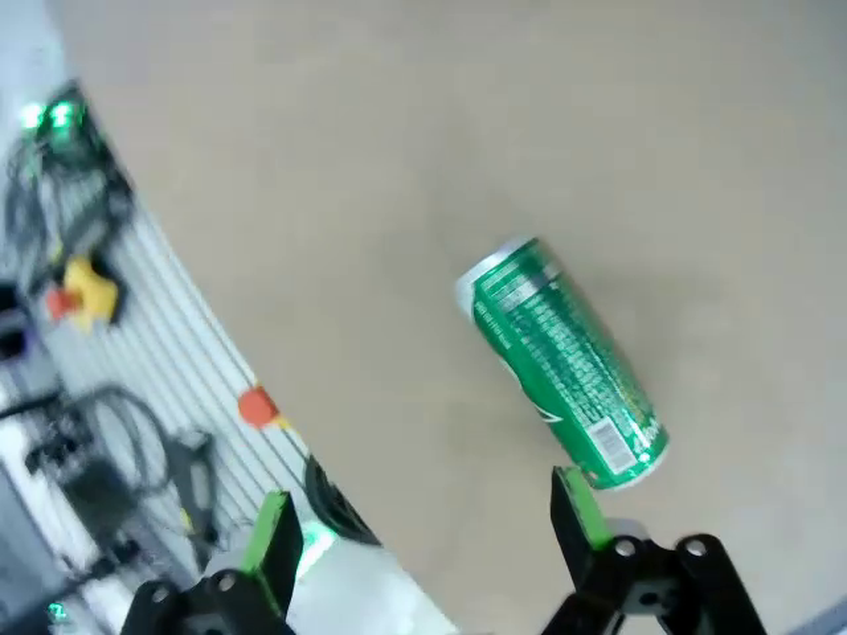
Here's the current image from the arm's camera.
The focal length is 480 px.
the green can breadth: 5 centimeters
